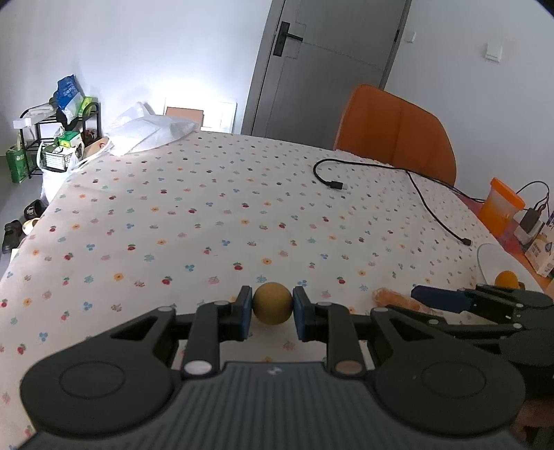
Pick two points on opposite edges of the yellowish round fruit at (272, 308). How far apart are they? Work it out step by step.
True size ≈ 2.4 cm
Edges: (272, 282), (272, 325)
Apparent size = 325 - 282 = 43 px
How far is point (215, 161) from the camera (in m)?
0.330
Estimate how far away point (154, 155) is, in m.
0.307
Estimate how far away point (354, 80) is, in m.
1.430
